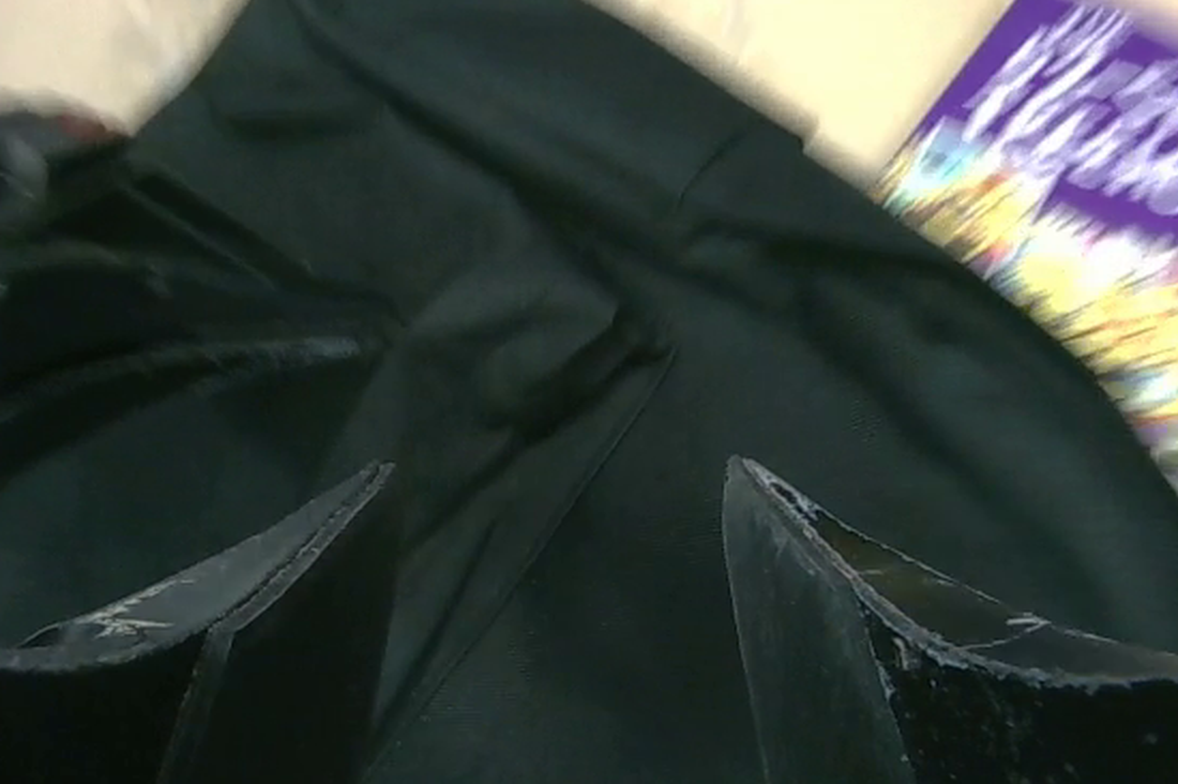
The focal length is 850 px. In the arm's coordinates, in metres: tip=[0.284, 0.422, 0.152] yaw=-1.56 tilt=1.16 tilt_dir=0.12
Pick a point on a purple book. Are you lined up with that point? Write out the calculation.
Purple book: pixel (1108, 258)
Spot straight below the gripper: (645, 527)
Offset right in the picture ~ 0.132 m
Offset up in the picture ~ 0.072 m
Picture right, in the arm's axes = (cos(yaw), sin(yaw)) = (cos(-1.56), sin(-1.56)) = (0.011, -1.000)
Picture up, in the arm's axes = (-sin(yaw), cos(yaw)) = (1.000, 0.011)
Move = offset right * picture right + offset up * picture up = 0.132 * (0.011, -1.000) + 0.072 * (1.000, 0.011) = (0.073, -0.131) m
Target = tip + move = (0.284, 0.422) + (0.073, -0.131) = (0.357, 0.291) m
Length of the move = sqrt(0.073**2 + (-0.131)**2) = 0.150 m
Lined up (within 0.02 m)? 0.150 >= 0.02, so no
